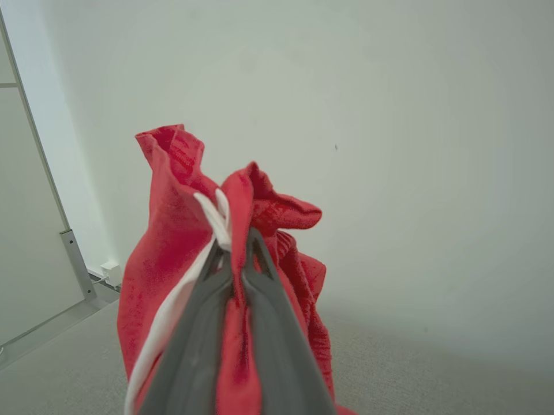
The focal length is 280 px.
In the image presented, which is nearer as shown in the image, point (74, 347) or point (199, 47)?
point (74, 347)

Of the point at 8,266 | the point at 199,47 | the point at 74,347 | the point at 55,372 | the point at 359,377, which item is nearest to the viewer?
the point at 359,377

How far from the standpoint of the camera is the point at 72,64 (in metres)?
0.923

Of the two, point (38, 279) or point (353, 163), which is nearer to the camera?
point (353, 163)

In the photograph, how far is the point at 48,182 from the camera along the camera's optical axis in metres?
0.912

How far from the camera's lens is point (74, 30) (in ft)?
2.846

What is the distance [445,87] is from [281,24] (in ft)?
0.980

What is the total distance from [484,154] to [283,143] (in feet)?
1.079

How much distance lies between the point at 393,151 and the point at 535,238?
0.756 ft

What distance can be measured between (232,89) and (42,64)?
0.815 metres

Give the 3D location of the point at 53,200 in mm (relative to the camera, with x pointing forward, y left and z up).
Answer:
(922, 797, 28)

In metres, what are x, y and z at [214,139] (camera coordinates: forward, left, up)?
(0.679, 0.150, 0.166)

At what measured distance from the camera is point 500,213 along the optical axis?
43.0 cm

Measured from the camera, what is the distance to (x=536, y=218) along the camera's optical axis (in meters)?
0.410

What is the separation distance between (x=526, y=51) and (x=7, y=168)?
125.6cm

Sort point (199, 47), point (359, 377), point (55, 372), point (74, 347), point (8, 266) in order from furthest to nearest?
point (8, 266), point (199, 47), point (74, 347), point (55, 372), point (359, 377)

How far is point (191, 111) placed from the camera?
0.696 m

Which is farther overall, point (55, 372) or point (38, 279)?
point (38, 279)

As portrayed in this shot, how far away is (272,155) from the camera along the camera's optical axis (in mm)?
606

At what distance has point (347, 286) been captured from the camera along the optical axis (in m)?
0.590

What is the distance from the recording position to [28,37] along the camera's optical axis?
0.872 m

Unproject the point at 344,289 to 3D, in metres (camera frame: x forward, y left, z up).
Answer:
(0.594, -0.140, -0.172)

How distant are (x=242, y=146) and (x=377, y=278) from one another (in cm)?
39.8
